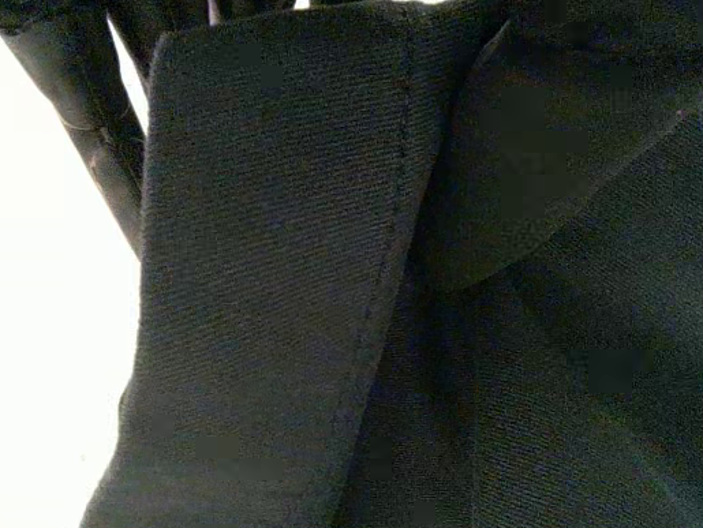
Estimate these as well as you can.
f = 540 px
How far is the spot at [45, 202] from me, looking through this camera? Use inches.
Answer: The spot at [45, 202] sits about 28.4 in away.
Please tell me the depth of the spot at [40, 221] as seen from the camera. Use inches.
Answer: The spot at [40, 221] sits about 27.8 in away.
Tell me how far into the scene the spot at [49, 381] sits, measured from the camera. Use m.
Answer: Looks like 0.613 m.
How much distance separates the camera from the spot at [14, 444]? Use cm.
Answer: It's roughly 57.0 cm from the lens.
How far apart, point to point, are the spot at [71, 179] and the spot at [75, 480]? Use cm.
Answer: About 41.5 cm.
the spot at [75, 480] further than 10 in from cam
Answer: Yes.
